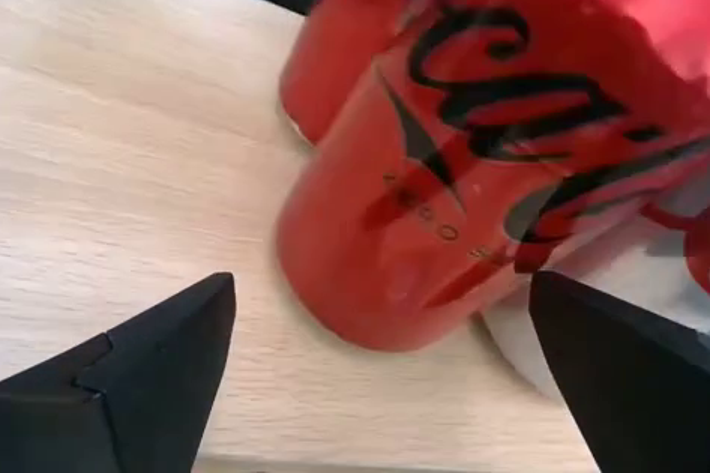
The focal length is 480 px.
* **fingers-to-red can located at (467, 158) vertical offset, gripper frame:** Up 31 mm.
* **fingertip-to-red can located at (467, 158) lateral offset:** Right 13 mm.
